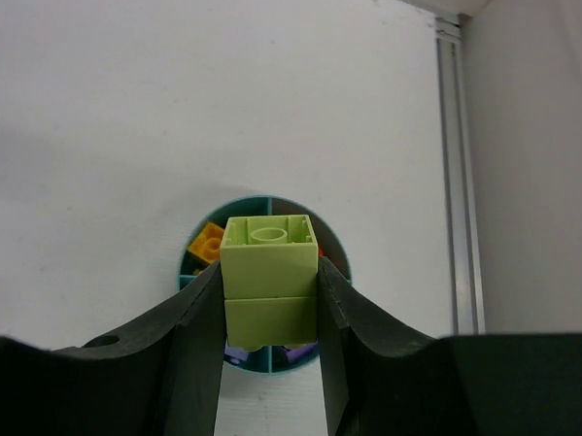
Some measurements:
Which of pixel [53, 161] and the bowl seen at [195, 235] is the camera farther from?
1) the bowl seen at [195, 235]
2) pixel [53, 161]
2
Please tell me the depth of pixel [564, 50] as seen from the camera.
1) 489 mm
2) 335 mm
1
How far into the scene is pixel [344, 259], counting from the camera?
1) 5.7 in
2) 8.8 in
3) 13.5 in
3
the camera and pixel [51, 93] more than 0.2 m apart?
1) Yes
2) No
1
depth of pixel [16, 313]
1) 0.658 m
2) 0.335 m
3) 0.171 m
2
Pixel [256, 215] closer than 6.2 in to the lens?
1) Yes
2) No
2
